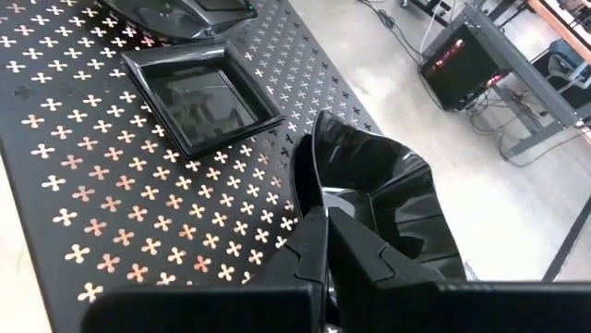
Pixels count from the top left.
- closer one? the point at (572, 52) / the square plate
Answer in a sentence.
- It looks like the square plate is nearer.
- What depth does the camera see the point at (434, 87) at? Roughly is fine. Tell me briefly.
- Estimated at 2.5 metres.
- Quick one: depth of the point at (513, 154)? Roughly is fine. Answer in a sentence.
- That's 2.4 metres.
